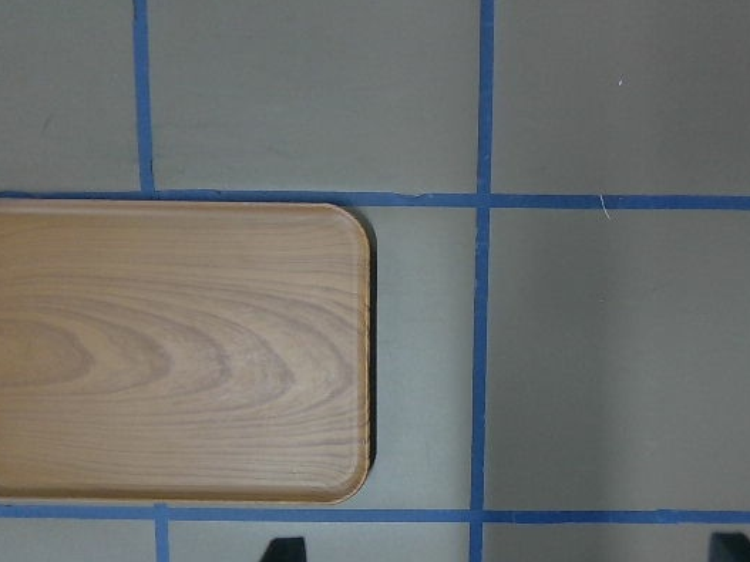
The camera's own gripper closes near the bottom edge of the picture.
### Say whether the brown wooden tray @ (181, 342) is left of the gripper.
Yes

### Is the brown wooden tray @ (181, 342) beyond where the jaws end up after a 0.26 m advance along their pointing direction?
Yes

